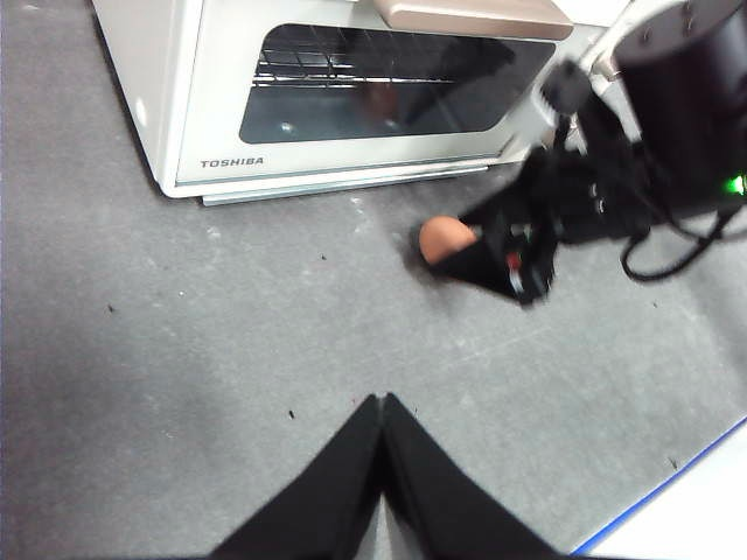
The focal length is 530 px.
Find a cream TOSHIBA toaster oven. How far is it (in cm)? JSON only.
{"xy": [260, 98], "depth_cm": 29.3}
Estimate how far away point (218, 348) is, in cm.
32.9
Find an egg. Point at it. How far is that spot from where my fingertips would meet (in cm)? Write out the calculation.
Where the fingertips would meet: at (386, 407), depth ≈ 12.3 cm
Egg: at (445, 236), depth ≈ 40.6 cm
Forward = object depth − fingertip depth = 40.6 − 12.3 = 28.3 cm
Right of the fingertips ≈ 4.7 cm
Down from the fingertips ≈ -6.4 cm
Total distance = √(forward² + right² + down²) = √(28.3² + 4.7² + (-6.4)²) = 29.4 cm
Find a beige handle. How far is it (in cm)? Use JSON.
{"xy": [491, 18], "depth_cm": 27.7}
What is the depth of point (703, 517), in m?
0.42
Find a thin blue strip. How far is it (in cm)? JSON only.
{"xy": [613, 525], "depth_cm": 38.2}
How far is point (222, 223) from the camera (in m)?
0.37
